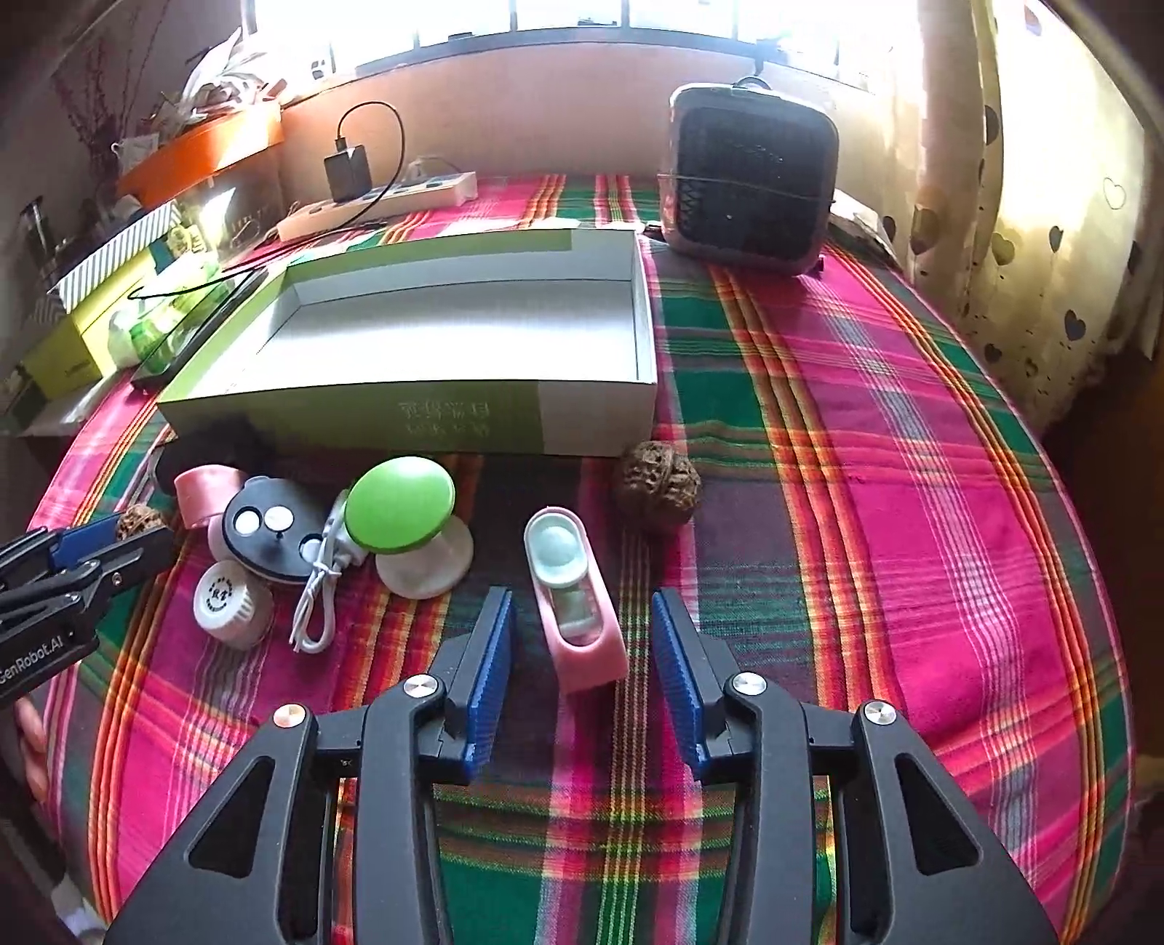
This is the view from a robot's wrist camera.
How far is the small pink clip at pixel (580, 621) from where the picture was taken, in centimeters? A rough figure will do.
About 10 cm.
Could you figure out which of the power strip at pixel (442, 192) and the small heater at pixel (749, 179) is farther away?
The power strip.
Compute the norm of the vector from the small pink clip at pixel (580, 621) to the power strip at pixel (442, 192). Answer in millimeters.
About 463 mm.
